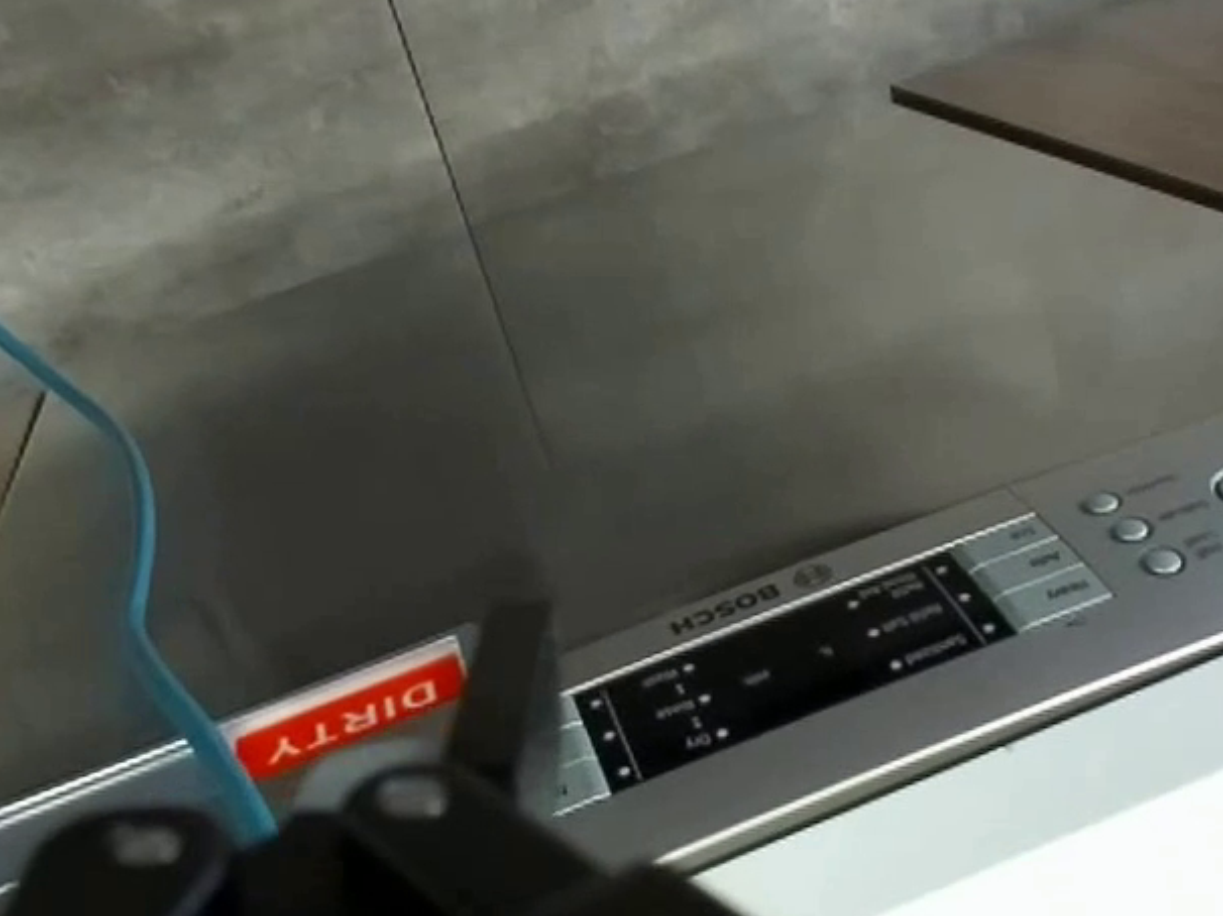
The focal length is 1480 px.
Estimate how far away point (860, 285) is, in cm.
69.6
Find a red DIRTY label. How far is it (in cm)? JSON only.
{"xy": [384, 703], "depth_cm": 44.0}
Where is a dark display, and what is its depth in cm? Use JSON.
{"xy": [903, 622], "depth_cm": 40.9}
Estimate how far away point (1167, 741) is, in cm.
34.6
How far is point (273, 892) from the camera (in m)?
0.114
